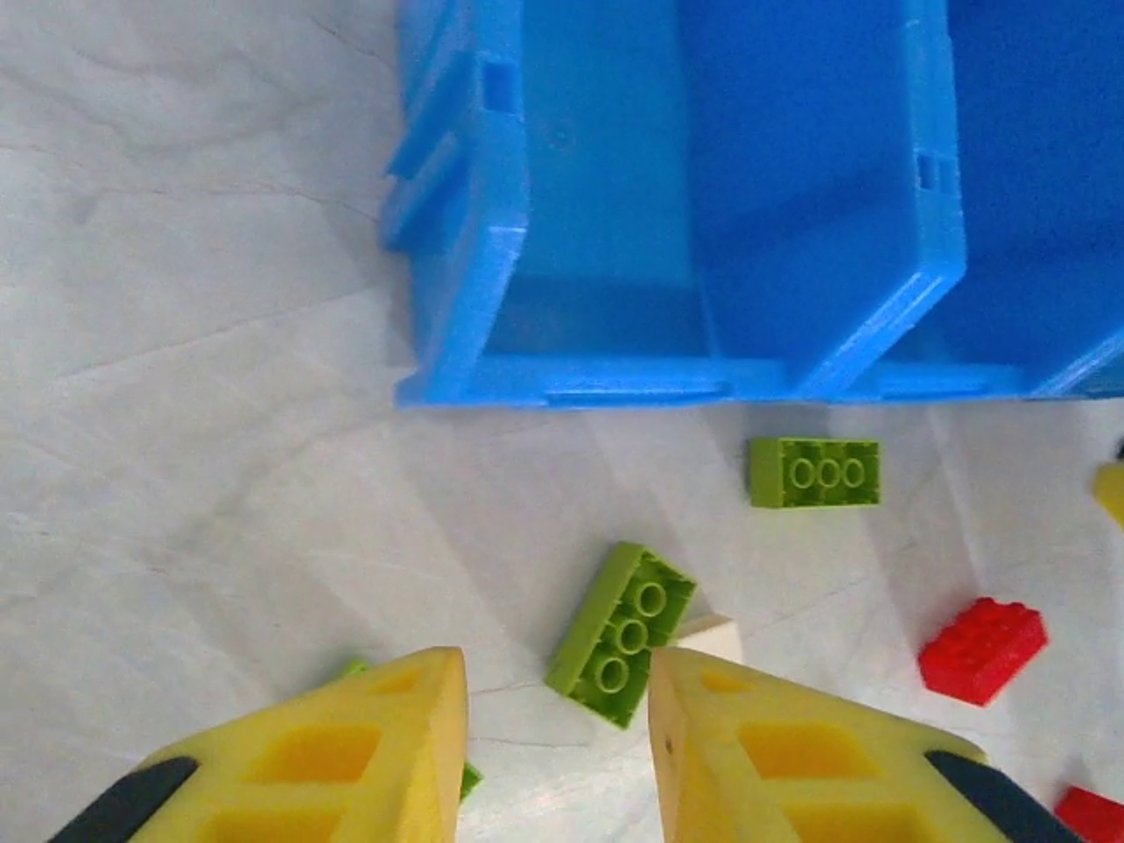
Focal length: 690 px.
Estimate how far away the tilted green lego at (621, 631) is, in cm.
25.9
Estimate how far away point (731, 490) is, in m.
0.315
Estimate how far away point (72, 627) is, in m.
0.204
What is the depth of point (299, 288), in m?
0.237
